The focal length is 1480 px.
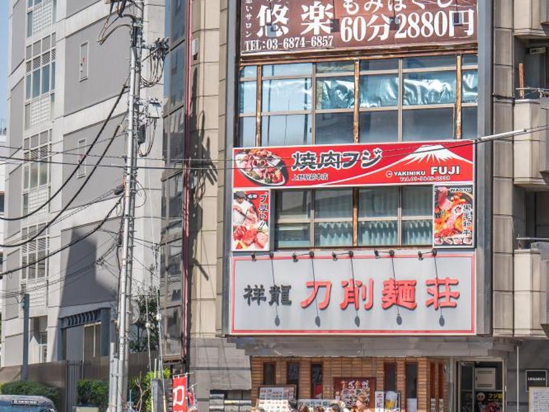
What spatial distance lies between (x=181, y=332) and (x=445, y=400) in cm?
775

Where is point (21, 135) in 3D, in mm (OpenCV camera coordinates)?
(-11334, -3177, 66095)

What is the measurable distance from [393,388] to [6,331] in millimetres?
36514

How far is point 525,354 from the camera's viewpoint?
124 ft

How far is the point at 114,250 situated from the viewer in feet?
174

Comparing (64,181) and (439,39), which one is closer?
(439,39)

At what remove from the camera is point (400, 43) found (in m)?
37.0

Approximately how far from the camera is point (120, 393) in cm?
3666

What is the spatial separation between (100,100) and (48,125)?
633 cm

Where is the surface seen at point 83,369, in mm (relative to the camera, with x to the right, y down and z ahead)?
(-6452, 5531, 49883)

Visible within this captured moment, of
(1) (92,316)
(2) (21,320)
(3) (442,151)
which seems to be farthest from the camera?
(2) (21,320)

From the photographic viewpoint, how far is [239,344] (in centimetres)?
3820

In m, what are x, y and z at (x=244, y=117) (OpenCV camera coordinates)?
(-0.78, -2.29, 38.42)

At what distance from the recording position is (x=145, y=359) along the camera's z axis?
151ft

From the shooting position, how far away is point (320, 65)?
124ft

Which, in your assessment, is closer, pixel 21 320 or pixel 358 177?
pixel 358 177

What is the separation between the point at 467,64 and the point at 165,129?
11.0 meters

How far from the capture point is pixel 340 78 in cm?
3748

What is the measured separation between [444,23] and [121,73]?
1964 cm

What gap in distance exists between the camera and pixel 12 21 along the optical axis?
231ft

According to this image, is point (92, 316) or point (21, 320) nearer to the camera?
point (92, 316)

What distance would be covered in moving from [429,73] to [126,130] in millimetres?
15902

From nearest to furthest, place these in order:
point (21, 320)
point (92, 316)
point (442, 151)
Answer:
point (442, 151), point (92, 316), point (21, 320)
